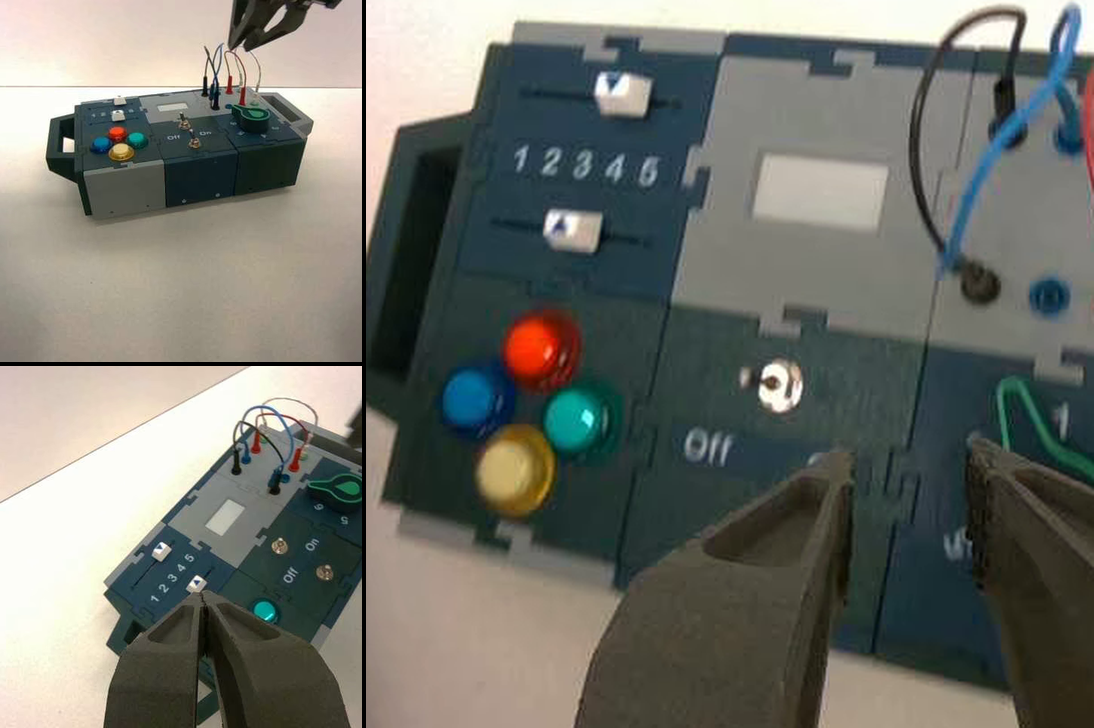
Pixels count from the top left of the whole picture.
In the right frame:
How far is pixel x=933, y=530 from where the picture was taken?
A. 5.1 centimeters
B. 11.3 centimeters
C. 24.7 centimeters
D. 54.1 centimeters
C
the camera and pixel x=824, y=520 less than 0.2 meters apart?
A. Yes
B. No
A
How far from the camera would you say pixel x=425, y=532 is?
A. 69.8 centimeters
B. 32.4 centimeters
B
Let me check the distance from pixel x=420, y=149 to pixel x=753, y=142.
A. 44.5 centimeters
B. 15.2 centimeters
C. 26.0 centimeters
B
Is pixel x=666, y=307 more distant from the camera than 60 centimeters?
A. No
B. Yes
A
